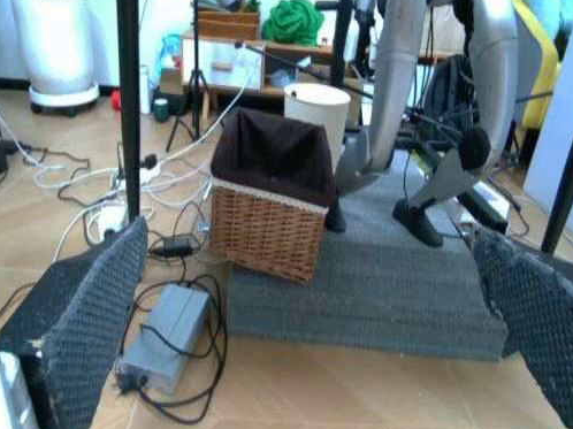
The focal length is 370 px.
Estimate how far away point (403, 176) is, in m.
1.62
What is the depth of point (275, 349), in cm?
100.3
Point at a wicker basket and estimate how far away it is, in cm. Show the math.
Pixel: (265, 231)
Opposite edges: (212, 218), (318, 246)
Size in the image = √((318 − 212)² + (246 − 218)²) = 110 px
Physical size ≈ 28.4 cm
Depth = focal length × physical size / size in the image = 370 × 28.4 / 110 = 95.5 cm
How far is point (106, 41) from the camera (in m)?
2.43
